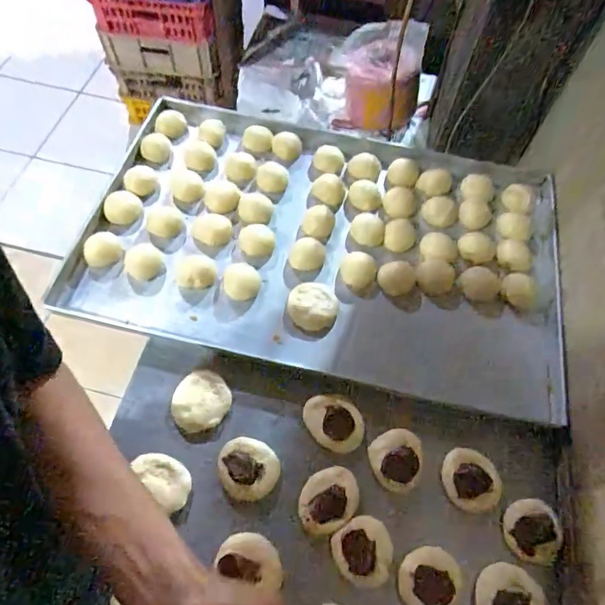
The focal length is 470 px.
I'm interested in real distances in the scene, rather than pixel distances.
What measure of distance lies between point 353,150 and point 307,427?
1.621 ft

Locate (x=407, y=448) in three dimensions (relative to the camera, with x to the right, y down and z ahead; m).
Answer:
(0.130, 0.181, 0.579)

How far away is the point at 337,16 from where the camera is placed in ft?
5.400

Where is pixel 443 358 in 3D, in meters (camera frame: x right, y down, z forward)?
(0.196, 0.079, 0.649)

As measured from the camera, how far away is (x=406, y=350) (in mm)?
654

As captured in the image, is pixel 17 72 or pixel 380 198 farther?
pixel 17 72

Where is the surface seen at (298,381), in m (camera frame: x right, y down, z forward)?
(-0.005, 0.104, 0.617)

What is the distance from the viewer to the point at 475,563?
0.530 metres

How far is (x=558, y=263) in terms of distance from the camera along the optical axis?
0.700 metres

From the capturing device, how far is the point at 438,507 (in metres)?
0.553

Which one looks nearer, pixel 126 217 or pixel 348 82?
pixel 126 217

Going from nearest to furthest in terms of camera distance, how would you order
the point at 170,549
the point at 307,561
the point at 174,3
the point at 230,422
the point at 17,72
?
the point at 170,549 < the point at 307,561 < the point at 230,422 < the point at 174,3 < the point at 17,72

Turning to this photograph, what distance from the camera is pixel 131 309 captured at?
659mm

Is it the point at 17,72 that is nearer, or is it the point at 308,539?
the point at 308,539

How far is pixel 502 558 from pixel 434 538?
8.0 centimetres

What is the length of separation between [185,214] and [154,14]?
3.972ft

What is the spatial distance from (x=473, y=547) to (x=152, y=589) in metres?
0.385

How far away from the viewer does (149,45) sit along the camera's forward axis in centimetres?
170.1

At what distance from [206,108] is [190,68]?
3.489 feet

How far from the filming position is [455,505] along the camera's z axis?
0.554 m

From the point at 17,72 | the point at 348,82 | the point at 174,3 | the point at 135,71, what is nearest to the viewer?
the point at 348,82

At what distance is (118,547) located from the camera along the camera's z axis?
31.6 cm

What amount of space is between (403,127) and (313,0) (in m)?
0.787
